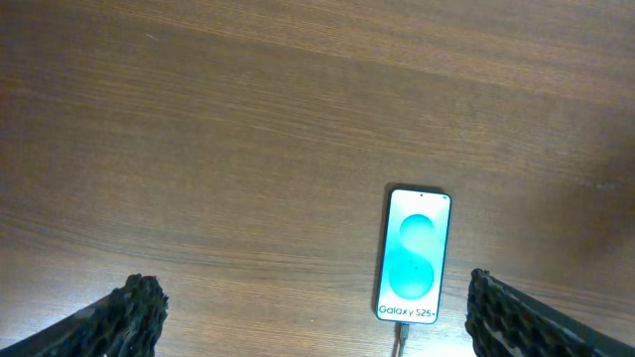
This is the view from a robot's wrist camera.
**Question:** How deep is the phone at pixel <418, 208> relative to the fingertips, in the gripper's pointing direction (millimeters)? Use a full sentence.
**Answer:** The phone at pixel <418, 208> lies ahead of the gripper tips, along the gripper axis, by 257 mm.

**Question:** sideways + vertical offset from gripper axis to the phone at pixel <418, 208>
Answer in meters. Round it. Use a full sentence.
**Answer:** To line the gripper up with the phone at pixel <418, 208> in its own frame, it should move 0.12 m to the right and 0.13 m down.

